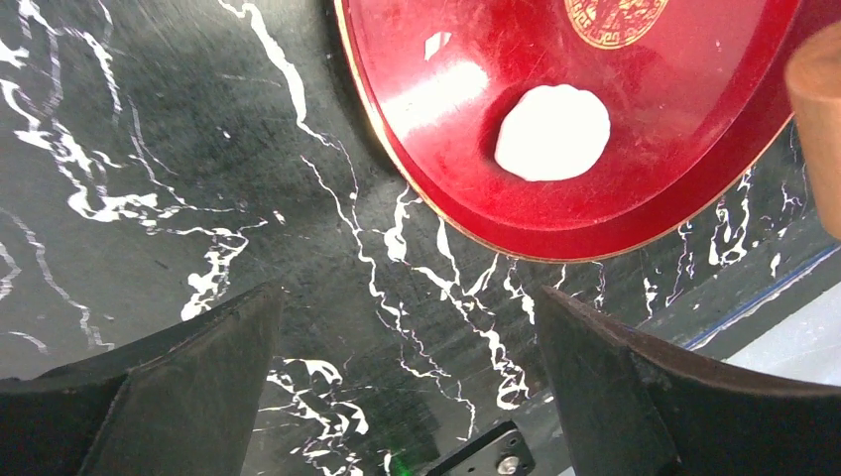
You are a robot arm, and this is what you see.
(1) Checking alignment with the dough at (555, 124): does the arm go left or right?
a. left
b. right
Solution: b.
(2) My fingers vs the small rolling pin at (813, 69): how far apart, left to right?
a. left by 121mm
b. right by 121mm
Solution: b.
(3) how much further forward from fingertips to the dough at (555, 124)
a. 102mm
b. 62mm
Solution: a.
(4) Tell me the distance from the viewpoint to the small rolling pin at (813, 69).
a. 271mm
b. 125mm
Solution: b.
